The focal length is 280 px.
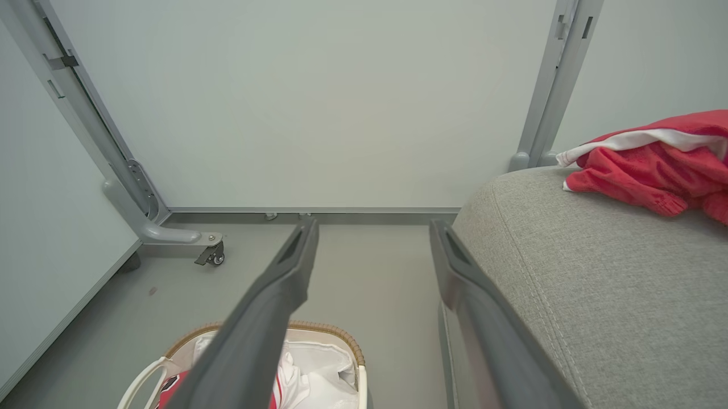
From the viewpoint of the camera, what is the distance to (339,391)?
0.413 m

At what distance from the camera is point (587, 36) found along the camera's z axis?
0.483 metres

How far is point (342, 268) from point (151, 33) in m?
0.638

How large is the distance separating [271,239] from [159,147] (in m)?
0.365

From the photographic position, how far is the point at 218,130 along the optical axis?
25.57 inches

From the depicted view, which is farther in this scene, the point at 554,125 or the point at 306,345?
the point at 554,125

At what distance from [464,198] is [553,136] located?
0.769ft

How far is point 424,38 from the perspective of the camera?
1.670 feet

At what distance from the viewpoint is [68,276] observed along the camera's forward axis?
52.8cm

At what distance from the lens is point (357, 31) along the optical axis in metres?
0.509

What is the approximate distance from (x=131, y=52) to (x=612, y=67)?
0.955 m

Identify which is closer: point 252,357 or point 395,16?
point 252,357

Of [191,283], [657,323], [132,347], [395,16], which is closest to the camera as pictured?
[657,323]

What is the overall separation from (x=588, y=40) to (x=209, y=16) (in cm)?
70.0

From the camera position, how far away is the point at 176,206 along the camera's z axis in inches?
31.67

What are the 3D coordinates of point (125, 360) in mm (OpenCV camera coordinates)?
(-475, 314, 534)

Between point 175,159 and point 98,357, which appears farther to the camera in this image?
point 175,159

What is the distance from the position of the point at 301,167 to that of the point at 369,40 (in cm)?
32.6

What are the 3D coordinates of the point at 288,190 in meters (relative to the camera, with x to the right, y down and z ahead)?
(-0.197, -0.036, 0.741)

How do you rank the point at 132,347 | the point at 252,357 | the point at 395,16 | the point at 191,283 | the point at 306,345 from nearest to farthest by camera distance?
the point at 252,357
the point at 306,345
the point at 395,16
the point at 132,347
the point at 191,283

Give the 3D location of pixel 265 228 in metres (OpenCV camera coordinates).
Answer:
(-0.289, 0.072, 0.831)

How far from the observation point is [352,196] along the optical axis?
0.736 m

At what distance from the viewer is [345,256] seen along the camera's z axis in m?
0.717
